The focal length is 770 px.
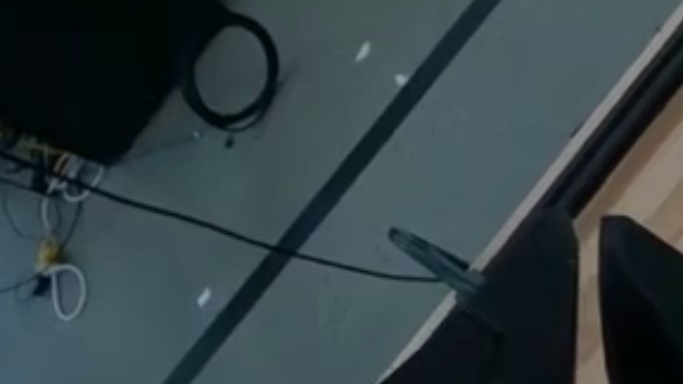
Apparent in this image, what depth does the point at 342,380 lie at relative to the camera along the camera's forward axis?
1.673 m

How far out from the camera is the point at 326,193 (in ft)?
6.251

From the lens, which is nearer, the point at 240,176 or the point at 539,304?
the point at 539,304

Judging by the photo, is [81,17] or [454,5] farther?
[81,17]

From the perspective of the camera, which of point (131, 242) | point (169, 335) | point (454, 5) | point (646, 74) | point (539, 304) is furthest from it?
point (131, 242)

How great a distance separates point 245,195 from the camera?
6.831 ft

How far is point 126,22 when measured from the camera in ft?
7.465

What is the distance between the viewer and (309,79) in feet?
6.867

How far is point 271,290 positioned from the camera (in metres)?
1.899

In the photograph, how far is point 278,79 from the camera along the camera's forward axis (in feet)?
7.132

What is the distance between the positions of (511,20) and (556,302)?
1742 millimetres

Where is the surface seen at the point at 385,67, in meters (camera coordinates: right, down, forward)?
(0.112, -0.312, 1.932)

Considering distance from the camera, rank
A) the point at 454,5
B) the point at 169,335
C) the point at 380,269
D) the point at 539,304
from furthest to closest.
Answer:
the point at 169,335 → the point at 454,5 → the point at 380,269 → the point at 539,304

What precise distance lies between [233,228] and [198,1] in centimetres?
74.2

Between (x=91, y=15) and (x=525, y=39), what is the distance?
119.6 centimetres

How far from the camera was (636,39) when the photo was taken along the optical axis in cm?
149.5

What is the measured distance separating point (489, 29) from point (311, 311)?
0.761 metres

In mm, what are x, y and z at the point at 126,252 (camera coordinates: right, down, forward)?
(-571, 159, 2314)

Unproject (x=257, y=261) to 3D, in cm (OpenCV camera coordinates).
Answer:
(-19.1, 16.5, 197.0)

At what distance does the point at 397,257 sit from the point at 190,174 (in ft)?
2.600

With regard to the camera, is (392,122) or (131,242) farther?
(131,242)

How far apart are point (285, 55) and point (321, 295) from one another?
734 mm

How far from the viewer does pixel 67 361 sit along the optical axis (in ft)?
7.502
